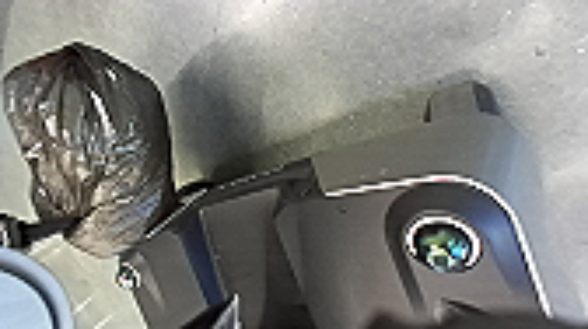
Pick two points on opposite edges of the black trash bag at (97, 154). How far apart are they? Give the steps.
Physical size ≈ 33.5 cm
Edge pixels: (66, 46), (125, 247)
Apparent size = √((125 − 66)² + (247 − 46)²) = 209 px
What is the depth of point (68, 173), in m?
0.476
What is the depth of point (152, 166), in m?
0.507
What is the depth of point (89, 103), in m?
0.450
